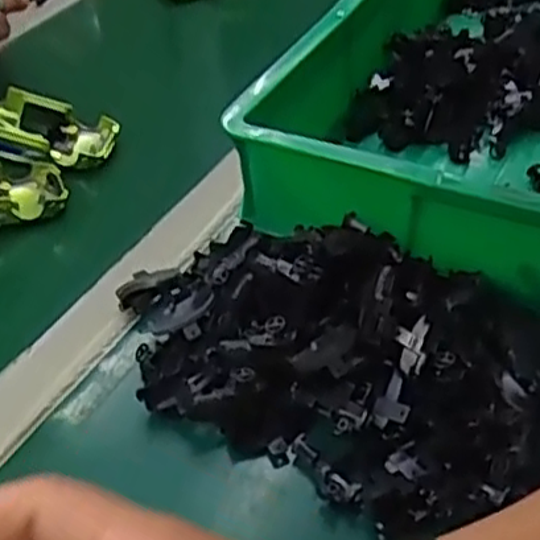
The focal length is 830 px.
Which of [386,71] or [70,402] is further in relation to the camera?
[386,71]

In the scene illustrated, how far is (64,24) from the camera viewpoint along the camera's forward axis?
1.04m

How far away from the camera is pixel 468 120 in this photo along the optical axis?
60.4 cm

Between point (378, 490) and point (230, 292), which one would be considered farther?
point (230, 292)

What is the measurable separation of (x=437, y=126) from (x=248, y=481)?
0.32 m

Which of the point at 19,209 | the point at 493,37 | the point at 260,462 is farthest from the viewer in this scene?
the point at 493,37

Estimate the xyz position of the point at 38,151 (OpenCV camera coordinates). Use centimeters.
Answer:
(-16.9, -8.7, 60.7)

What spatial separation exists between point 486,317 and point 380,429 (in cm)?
8.4

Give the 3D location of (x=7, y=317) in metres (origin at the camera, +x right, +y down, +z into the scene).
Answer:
(-0.238, 0.043, 0.747)

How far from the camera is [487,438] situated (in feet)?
1.29

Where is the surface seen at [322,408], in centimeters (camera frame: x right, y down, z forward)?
(2.6, 6.8, 40.9)

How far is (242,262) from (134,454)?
0.406ft

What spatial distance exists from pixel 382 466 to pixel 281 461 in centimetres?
4.8

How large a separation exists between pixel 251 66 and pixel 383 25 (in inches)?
14.72

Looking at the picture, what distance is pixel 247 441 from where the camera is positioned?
412 mm

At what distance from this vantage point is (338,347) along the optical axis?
417 millimetres

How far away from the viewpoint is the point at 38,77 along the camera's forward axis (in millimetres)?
1112

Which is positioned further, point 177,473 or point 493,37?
point 493,37

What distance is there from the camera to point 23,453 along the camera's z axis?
1.329ft

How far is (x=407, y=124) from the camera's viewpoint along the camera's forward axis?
60.0 centimetres

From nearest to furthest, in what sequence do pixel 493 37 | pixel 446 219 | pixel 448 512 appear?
pixel 448 512 < pixel 446 219 < pixel 493 37

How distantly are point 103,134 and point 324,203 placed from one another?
8.99 inches

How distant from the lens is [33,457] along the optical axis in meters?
0.41
